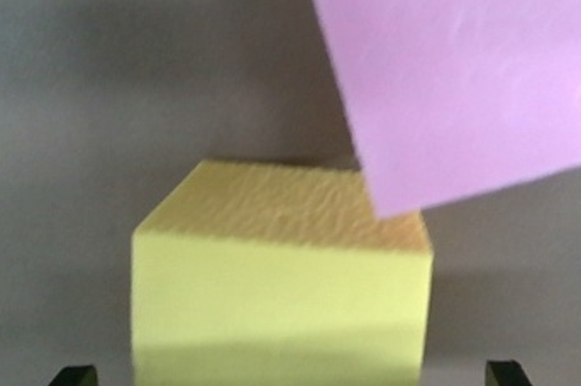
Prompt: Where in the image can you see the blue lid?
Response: There isn't a blue lid in this view.

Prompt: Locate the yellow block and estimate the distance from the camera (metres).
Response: x=280, y=363, 0.134 m

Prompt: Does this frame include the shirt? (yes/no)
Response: no

